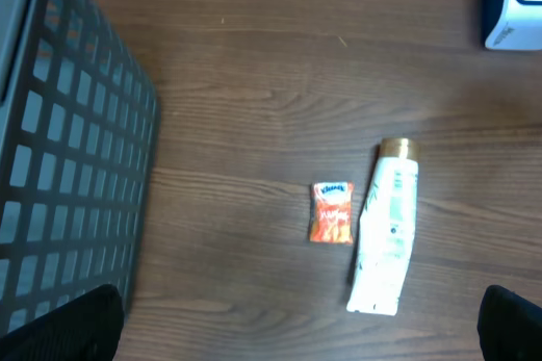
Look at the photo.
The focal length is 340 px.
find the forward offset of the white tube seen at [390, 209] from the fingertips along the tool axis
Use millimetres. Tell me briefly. About 274mm.
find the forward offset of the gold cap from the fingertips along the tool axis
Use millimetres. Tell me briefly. About 315mm.
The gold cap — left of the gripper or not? no
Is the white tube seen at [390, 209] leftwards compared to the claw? no
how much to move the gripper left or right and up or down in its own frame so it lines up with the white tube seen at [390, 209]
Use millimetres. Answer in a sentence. Shift 112mm right and 128mm down.
